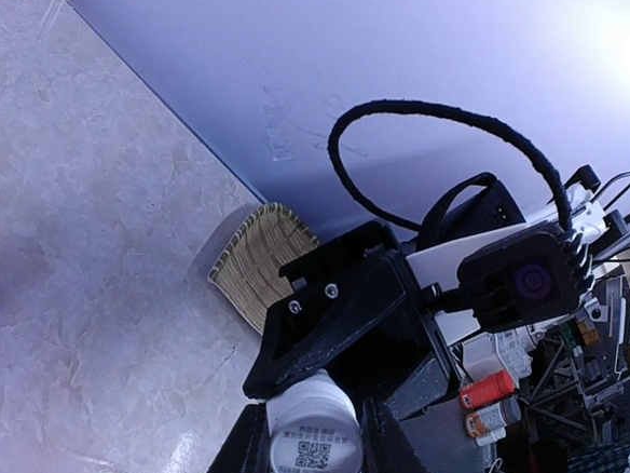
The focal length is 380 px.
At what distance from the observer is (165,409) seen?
0.967 ft

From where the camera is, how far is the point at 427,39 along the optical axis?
18.89 inches

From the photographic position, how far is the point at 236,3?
0.503 meters

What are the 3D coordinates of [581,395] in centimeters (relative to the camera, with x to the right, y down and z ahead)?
(226.5, 135.5, 248.9)

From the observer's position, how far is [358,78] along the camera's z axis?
1.747ft

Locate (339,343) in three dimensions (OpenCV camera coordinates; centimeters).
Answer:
(0.8, 3.7, 12.8)

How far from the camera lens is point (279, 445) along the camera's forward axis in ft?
0.273

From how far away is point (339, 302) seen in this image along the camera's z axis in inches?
5.59

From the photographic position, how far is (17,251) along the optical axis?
0.260m

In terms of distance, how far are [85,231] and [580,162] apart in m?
0.694

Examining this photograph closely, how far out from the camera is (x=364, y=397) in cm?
14.3

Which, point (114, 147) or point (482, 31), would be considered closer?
point (114, 147)

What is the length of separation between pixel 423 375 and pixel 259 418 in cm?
8.6

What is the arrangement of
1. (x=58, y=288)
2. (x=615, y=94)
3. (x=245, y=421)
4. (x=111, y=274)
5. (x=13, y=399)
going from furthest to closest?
(x=615, y=94) → (x=111, y=274) → (x=58, y=288) → (x=13, y=399) → (x=245, y=421)

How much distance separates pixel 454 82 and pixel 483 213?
36.4 centimetres

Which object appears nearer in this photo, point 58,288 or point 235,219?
point 58,288

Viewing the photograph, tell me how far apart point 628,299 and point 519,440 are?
106.67 inches

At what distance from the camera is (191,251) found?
42.1cm

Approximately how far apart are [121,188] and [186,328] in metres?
0.172

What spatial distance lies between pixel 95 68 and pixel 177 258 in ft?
1.012

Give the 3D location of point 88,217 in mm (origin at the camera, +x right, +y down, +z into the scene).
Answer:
(-226, -18, 336)

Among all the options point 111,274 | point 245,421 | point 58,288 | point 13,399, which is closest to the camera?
point 245,421

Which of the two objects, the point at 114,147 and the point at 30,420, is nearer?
the point at 30,420
